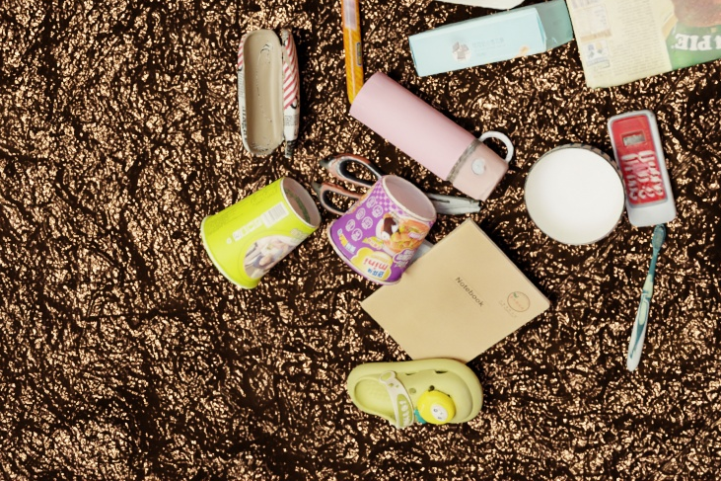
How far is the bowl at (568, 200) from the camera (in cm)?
105.7
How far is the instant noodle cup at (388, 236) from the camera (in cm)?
110.1
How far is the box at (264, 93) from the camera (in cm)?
114.7
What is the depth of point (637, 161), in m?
1.04
